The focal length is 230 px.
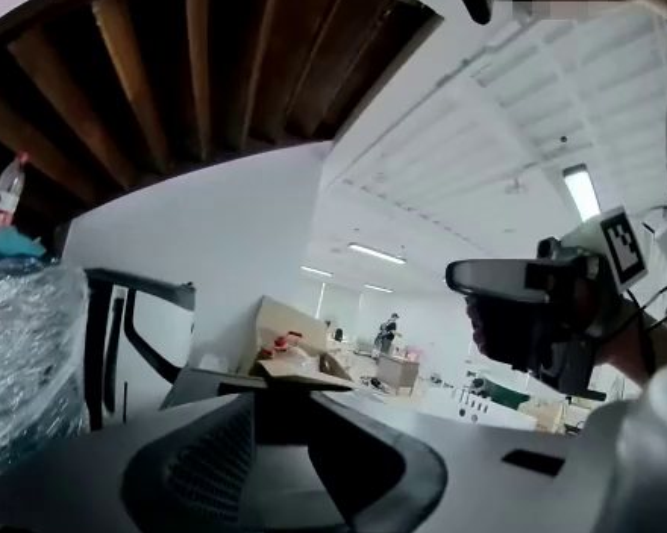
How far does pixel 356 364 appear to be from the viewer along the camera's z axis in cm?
528.0

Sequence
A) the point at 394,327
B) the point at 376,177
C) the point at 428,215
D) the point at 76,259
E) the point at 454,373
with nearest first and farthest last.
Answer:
the point at 76,259
the point at 376,177
the point at 428,215
the point at 454,373
the point at 394,327

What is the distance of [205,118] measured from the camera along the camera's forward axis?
100.6 cm

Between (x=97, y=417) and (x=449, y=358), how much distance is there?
6329 mm

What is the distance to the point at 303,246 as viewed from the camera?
5.671 ft

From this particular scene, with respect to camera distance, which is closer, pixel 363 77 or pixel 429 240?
pixel 363 77

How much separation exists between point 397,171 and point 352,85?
1.075m

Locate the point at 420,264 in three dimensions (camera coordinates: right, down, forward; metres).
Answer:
(1.726, -0.052, 4.538)

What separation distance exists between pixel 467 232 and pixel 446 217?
0.525 m

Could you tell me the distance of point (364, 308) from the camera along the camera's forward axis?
7.107m

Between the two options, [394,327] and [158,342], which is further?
[394,327]

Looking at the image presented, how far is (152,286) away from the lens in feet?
2.671

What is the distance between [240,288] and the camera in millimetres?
1468

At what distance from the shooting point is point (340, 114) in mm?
1586

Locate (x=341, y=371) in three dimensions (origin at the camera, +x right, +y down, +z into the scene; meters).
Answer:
(0.062, 0.591, 1.226)

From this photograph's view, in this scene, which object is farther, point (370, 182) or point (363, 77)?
point (370, 182)

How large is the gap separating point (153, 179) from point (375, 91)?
5.011 ft

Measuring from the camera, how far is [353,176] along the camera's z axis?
2439 millimetres

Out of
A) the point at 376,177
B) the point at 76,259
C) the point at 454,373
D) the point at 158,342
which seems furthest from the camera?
the point at 454,373

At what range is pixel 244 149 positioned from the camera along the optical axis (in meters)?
1.458

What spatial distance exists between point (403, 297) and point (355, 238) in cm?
346.9

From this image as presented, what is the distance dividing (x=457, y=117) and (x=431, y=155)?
466mm

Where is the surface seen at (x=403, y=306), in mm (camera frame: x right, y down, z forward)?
(2014, 1118, 6478)
